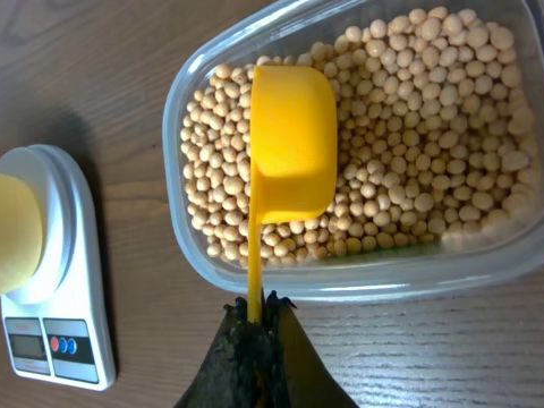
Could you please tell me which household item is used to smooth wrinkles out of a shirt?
A clothes iron.
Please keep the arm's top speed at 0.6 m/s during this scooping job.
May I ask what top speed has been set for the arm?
The arm's top speed is set at 0.6 m/s.
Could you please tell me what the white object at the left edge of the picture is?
It is a small digital kitchen scale.
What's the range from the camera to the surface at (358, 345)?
20.6 cm
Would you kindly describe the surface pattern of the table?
The table has a brown wood-grain pattern.
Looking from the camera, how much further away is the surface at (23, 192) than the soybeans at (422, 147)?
12.8 cm
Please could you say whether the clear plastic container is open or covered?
Open, with no lid on.
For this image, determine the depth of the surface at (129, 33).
29.9 cm
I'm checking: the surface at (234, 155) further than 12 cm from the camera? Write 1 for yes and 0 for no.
1
